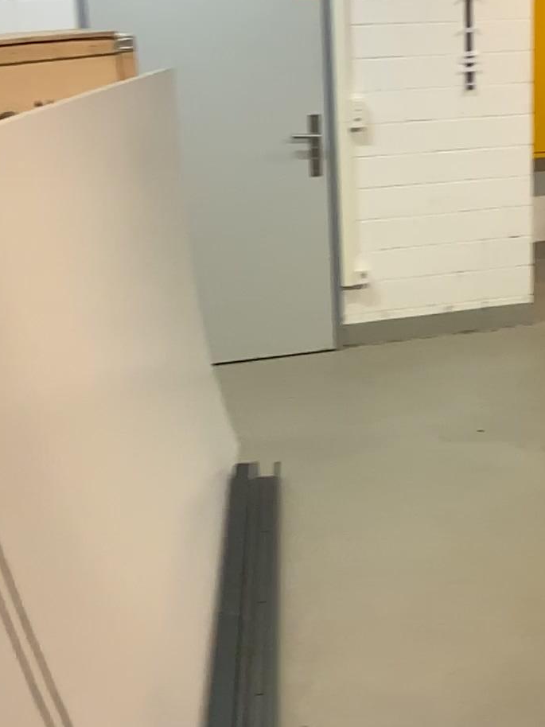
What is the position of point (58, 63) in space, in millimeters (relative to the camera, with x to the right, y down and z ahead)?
(-631, -889, 3758)

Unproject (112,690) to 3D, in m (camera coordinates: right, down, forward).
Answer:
(-0.29, 0.60, 2.42)

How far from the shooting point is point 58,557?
92.8 inches

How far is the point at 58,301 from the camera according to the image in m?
2.72

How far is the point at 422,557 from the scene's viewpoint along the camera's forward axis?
12.0ft

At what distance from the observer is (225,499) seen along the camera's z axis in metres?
4.06

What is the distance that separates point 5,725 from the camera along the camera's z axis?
6.47ft

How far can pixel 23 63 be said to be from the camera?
12.3 ft

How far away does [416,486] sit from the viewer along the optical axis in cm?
418

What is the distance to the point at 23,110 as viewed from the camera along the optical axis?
2.75 metres

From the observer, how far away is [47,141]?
2.76 metres

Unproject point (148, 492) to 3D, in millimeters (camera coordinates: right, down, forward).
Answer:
(-301, 314, 3153)
